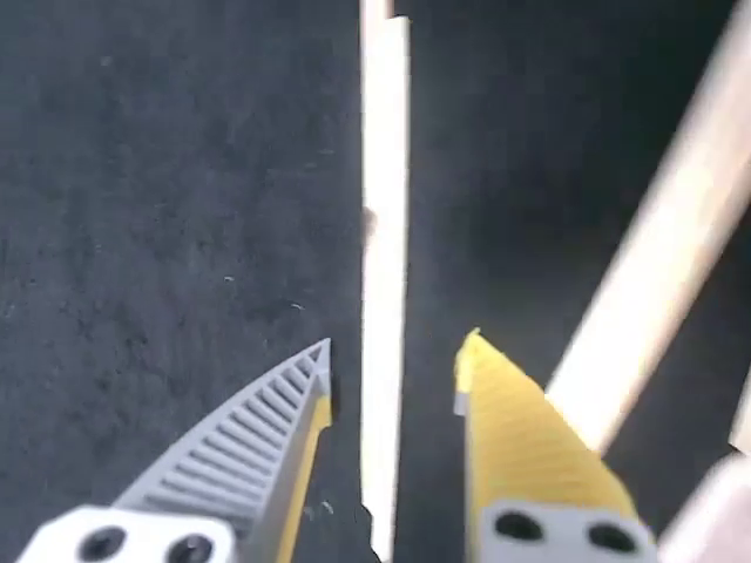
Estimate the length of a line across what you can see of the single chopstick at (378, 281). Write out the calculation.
Physical span ≈ 1.5 cm
Edges: (363, 281), (406, 281)
Apparent span = 406 - 363 = 43 px
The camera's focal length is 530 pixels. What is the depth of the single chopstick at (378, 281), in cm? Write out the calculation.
Depth = focal length × physical span / apparent span = 530 × 1.5 / 43 = 18.5 cm
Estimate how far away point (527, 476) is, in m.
0.087
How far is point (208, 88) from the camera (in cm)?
17.7
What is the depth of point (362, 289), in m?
0.189
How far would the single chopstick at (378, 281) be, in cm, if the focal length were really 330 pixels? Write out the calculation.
Depth = focal length × physical span / apparent span = 330 × 1.5 / 43 = 11.5 cm
